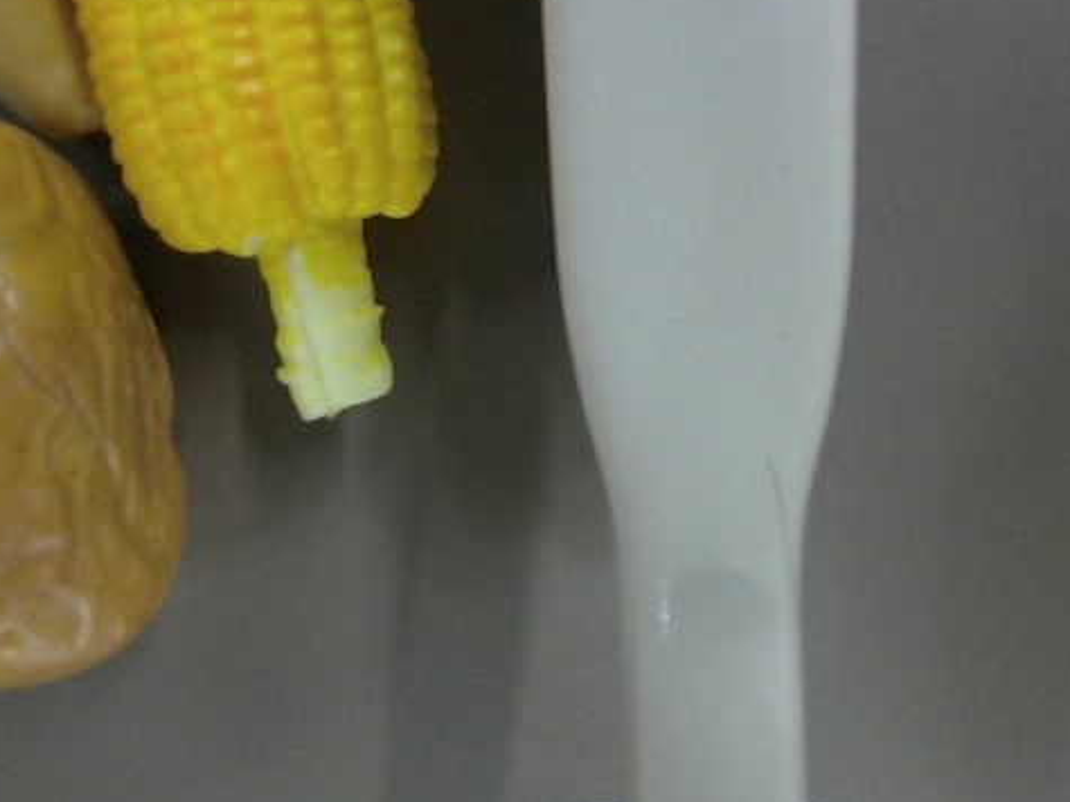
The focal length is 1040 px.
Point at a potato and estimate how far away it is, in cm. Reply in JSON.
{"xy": [39, 494], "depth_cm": 16.2}
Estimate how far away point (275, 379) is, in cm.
20.3
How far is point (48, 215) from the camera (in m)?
0.166
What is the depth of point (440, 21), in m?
0.197
